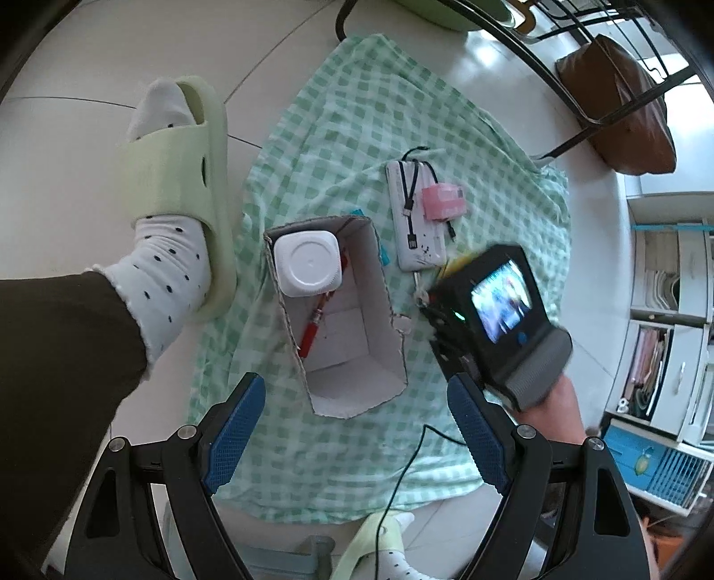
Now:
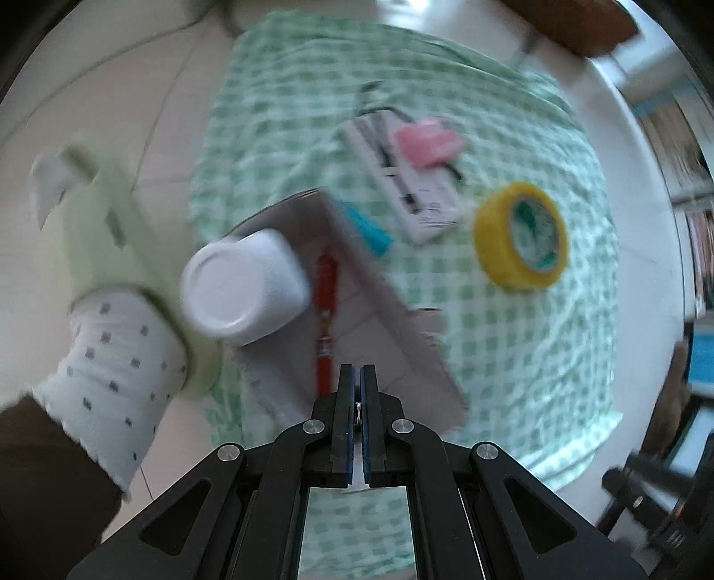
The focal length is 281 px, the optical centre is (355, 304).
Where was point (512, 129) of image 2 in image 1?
[508, 210]
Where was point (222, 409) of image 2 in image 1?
[219, 337]
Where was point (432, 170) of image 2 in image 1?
[436, 222]
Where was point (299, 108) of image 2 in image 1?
[363, 132]
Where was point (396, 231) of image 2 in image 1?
[393, 255]
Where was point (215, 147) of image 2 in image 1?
[289, 132]
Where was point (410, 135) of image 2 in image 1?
[432, 194]
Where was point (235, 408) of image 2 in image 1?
[230, 339]
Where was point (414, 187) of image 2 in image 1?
[419, 230]
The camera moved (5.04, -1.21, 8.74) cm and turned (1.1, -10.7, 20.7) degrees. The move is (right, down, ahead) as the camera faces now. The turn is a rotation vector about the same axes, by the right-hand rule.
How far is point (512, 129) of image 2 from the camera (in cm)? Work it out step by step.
In image 1: (508, 210)
Lens distortion: too large to triangulate
Estimated depth ≈ 29.0 cm
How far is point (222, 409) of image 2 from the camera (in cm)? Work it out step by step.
In image 1: (219, 337)
Lens distortion: too large to triangulate
Estimated depth ≈ 23.6 cm
